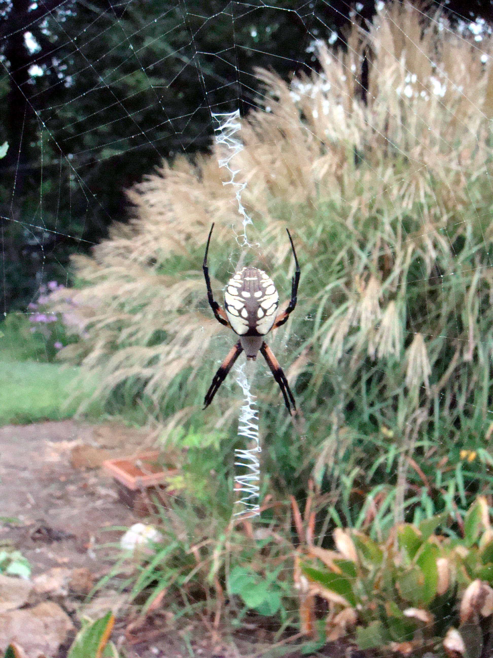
The estimated length of the black and yellow garden spider near (251,320) is 68 mm.
